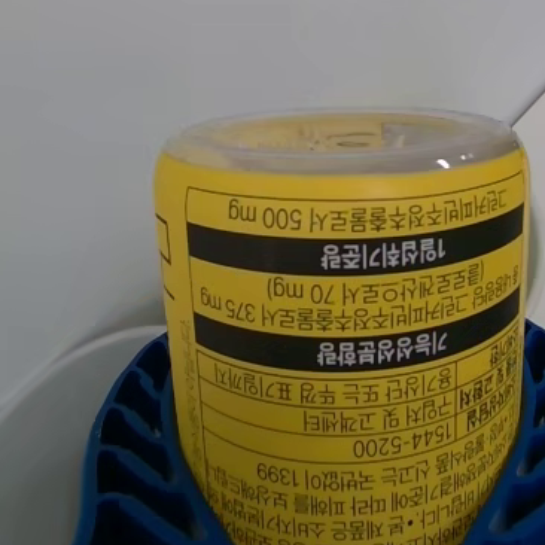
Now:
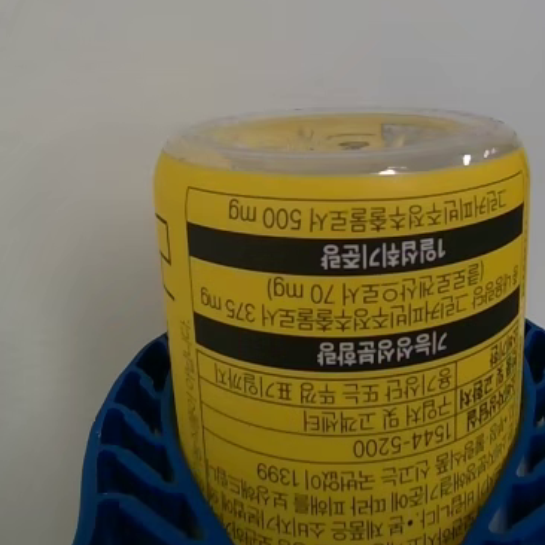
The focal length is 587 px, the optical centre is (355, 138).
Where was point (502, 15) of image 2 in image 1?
out of view
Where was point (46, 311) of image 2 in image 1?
out of view
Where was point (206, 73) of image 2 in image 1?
out of view
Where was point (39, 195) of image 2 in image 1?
out of view
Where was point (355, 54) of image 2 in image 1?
out of view
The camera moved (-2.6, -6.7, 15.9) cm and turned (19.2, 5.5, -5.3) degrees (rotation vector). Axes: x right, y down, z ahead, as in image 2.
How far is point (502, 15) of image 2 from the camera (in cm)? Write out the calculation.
Same point in image 1: out of view, so can't triangulate
Depth: about 26.7 cm
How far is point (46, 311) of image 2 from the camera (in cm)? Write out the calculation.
Same point in image 1: out of view, so can't triangulate
Depth: about 15.0 cm
